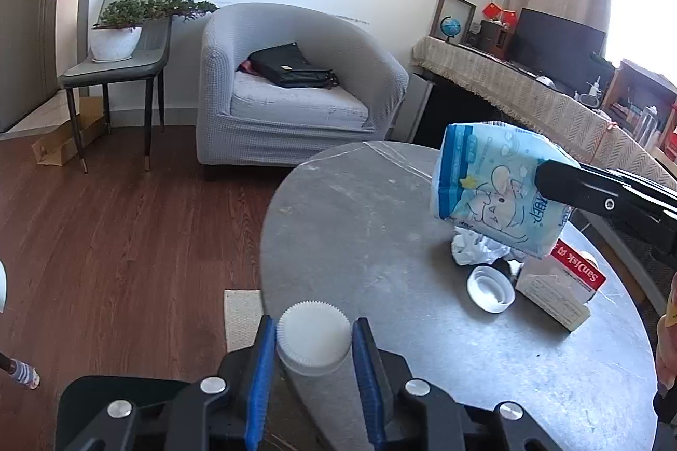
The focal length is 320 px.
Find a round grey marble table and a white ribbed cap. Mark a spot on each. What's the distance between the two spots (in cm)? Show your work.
Round grey marble table: pixel (368, 224), depth ≈ 25.2 cm
White ribbed cap: pixel (314, 338), depth ≈ 11.8 cm
Gap across the image ≈ 6.8 cm
Depth gap = 25.2 − 11.8 = 13.4 cm
Total distance = √(gap across the image² + depth gap²) = √(6.8² + 13.4²) = 15.0 cm
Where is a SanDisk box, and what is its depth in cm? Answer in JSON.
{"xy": [562, 289], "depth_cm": 19.8}
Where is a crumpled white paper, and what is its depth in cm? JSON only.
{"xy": [472, 248], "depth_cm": 21.8}
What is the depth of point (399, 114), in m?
1.60
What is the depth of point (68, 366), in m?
0.53
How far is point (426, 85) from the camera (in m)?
1.35
